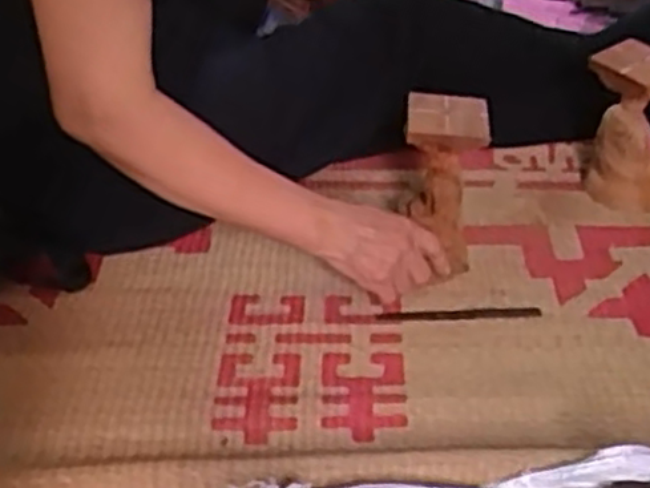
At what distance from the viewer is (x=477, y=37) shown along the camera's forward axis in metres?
1.12

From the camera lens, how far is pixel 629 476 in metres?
0.69

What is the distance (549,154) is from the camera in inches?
45.02

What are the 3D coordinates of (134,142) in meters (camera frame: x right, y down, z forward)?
(-0.153, -0.081, 0.743)

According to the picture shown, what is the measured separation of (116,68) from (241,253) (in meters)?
0.30

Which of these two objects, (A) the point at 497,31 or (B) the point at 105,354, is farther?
(A) the point at 497,31

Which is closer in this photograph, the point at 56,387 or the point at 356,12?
the point at 56,387

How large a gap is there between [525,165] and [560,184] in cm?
5.5

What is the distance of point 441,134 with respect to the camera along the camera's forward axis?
854 millimetres

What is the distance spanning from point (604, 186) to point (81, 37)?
642 mm

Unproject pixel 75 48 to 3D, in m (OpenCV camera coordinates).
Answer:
(-0.190, -0.149, 0.705)

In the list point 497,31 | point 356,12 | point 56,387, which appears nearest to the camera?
point 56,387

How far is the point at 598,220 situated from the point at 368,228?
372 millimetres

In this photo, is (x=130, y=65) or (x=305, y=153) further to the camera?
(x=305, y=153)

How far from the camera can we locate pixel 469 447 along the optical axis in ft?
2.44

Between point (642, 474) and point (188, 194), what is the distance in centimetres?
43.0

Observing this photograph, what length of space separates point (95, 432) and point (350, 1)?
0.54 m

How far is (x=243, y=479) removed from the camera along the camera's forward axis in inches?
27.33

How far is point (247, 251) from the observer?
0.97m

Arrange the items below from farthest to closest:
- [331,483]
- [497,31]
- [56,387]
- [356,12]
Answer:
[497,31] > [356,12] > [56,387] > [331,483]

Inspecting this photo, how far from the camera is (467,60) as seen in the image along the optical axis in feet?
3.64

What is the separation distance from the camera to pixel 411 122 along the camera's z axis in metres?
0.86

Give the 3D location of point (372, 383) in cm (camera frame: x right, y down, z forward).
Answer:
(4.3, 12.5, 81.7)
